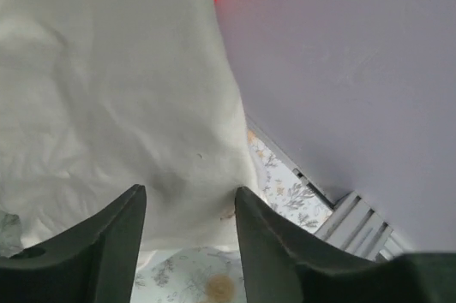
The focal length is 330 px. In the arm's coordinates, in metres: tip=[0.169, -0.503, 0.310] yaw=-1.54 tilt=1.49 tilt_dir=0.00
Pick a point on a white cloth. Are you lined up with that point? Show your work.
White cloth: at (77, 81)
Where the gripper would land if lowered straight down: (174, 215)
Offset right in the image ≈ -0.058 m
Offset up in the image ≈ 0.059 m
Image right, in the arm's axes = (cos(yaw), sin(yaw)) = (cos(-1.54), sin(-1.54)) = (0.031, -1.000)
Image up, in the arm's axes = (-sin(yaw), cos(yaw)) = (1.000, 0.031)
Move = offset right * image right + offset up * image up = -0.058 * (0.031, -1.000) + 0.059 * (1.000, 0.031) = (0.057, 0.060) m
Goal = tip + move = (0.169, -0.503) + (0.057, 0.060) = (0.226, -0.443) m
Distance to move = sqrt(0.057^2 + 0.060^2) = 0.083 m
Lined up (within 0.02 m)? 0.083 >= 0.02, so no
